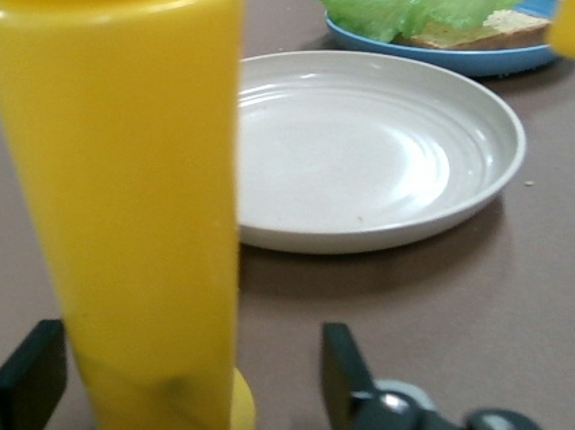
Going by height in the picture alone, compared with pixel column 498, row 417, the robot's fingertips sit higher.
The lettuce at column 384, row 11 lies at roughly 41 cm from the camera.
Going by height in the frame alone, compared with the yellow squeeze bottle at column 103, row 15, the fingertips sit lower.
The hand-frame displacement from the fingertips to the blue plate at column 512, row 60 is 20 cm right, 10 cm up and 19 cm forward.
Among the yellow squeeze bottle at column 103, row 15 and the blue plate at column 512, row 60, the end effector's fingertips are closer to the yellow squeeze bottle.
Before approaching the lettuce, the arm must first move 13 cm right and 14 cm up.
